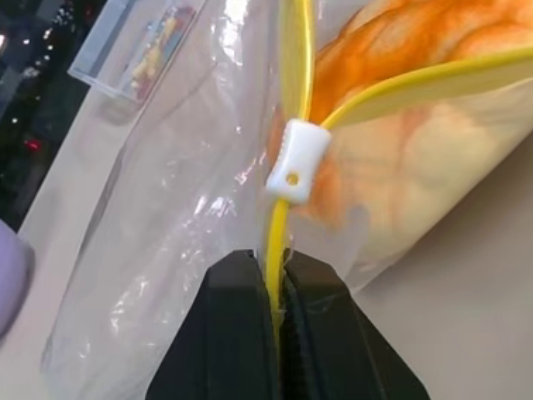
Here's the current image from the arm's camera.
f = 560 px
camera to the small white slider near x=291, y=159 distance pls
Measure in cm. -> 8.1 centimetres
